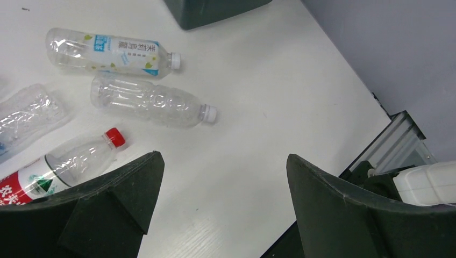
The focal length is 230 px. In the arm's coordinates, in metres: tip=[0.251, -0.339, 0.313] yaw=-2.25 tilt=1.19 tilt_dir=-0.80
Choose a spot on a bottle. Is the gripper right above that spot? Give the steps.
Bottle: pixel (92, 52)
Where the gripper would land: (184, 184)
Error right in the picture ≈ -0.167 m
Error up in the picture ≈ 0.206 m
Picture right, in the arm's axes = (cos(yaw), sin(yaw)) = (cos(-2.25), sin(-2.25)) = (-0.628, -0.778)
Picture up, in the arm's axes = (-sin(yaw), cos(yaw)) = (0.778, -0.628)
Move = error right × picture right + error up × picture up = -0.167 × (-0.628, -0.778) + 0.206 × (0.778, -0.628) = (0.265, 0.001) m
Goal = tip + move = (0.251, -0.339) + (0.265, 0.001) = (0.516, -0.338) m
Length of the move = √(0.265² + 0.001²) = 0.265 m
Lined up (within 0.02 m)? 0.265 ≥ 0.02, so no
